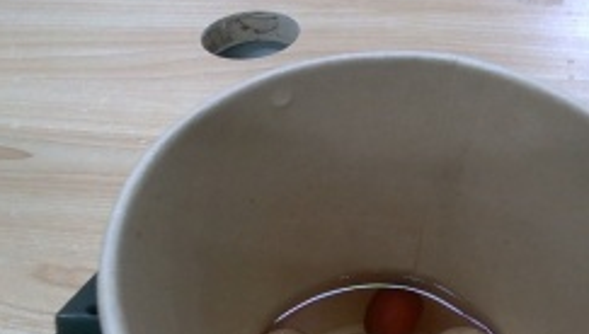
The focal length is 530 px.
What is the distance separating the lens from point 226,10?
0.983 feet

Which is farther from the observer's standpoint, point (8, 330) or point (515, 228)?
point (8, 330)

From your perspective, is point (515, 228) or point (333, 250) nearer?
point (515, 228)

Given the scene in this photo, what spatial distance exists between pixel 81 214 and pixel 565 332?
0.523ft

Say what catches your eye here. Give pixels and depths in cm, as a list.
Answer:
- paper cup (398, 226): 12.4 cm

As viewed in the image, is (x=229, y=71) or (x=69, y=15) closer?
(x=229, y=71)

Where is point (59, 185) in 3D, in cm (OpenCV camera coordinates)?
(-8.7, 0.7, 20.1)

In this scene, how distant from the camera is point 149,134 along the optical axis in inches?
8.66

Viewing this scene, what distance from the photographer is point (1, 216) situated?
191 millimetres

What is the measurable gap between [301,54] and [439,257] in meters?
0.156

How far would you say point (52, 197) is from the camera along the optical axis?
19.6cm

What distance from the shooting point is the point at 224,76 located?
249 millimetres

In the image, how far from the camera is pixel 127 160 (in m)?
0.209

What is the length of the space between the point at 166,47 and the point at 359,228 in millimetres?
185

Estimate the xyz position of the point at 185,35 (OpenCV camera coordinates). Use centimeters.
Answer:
(-5.6, -6.7, 28.3)

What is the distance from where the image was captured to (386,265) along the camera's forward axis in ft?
0.440

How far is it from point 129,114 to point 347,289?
13.9 centimetres

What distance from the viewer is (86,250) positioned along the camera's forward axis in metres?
0.175
